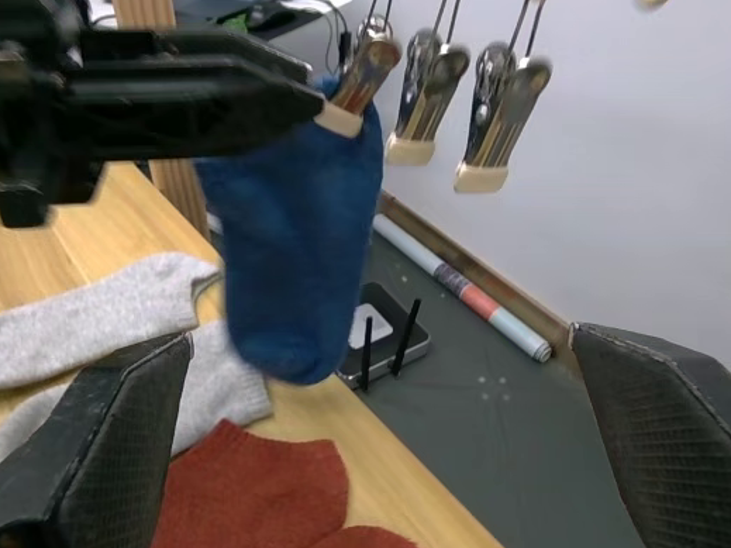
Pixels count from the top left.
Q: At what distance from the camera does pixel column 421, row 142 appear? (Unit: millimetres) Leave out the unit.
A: 213
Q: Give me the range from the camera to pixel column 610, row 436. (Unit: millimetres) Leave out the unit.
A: 94
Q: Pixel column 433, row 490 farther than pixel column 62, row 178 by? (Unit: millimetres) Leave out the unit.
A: 156
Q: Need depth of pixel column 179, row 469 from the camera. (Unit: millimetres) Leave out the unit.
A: 303
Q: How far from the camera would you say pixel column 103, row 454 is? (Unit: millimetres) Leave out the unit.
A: 64
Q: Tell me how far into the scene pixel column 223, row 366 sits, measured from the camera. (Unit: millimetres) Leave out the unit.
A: 357
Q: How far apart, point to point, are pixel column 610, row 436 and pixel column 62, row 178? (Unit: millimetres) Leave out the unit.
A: 149
